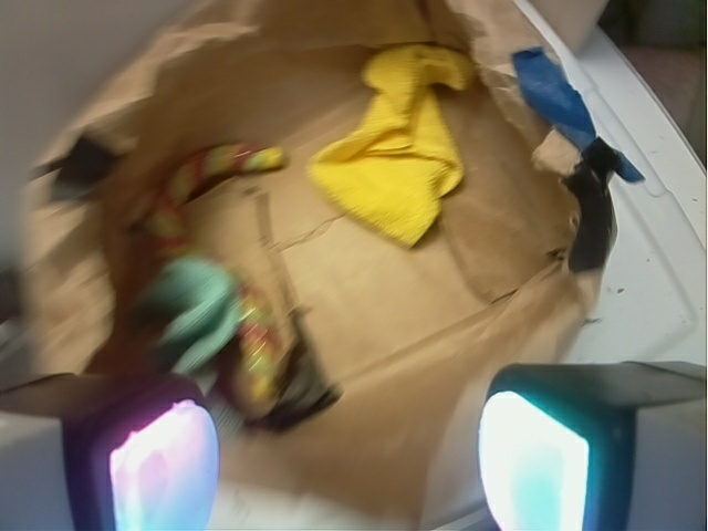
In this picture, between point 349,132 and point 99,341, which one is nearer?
point 99,341

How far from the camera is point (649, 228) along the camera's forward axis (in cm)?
20.4

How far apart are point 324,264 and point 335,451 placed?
0.366 feet

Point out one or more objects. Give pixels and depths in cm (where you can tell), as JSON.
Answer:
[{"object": "yellow cloth", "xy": [398, 148], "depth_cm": 21.8}, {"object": "teal cloth", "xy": [194, 304], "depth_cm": 19.9}, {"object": "brown paper enclosure", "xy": [365, 332], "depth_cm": 21.9}, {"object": "striped rope", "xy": [215, 165]}]

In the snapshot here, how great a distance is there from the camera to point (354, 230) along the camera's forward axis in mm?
231

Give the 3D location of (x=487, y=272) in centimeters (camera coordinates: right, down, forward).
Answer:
(8.8, 0.1, 21.2)

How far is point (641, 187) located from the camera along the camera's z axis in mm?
209

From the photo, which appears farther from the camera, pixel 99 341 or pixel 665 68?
pixel 665 68

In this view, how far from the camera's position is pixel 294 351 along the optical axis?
22.1 centimetres

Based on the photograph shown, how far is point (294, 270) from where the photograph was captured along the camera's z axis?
0.767 feet

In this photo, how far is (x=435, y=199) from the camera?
0.207 meters

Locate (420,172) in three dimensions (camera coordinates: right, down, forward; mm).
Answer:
(50, -58, 214)

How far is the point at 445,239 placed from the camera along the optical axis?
22.0 cm

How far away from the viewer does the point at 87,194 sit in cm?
15.3

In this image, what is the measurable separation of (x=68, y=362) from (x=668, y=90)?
1.572 feet

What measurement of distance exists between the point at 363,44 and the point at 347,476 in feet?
0.836

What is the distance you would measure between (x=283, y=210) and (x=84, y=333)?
0.139 metres

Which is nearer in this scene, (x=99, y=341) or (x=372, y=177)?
(x=99, y=341)
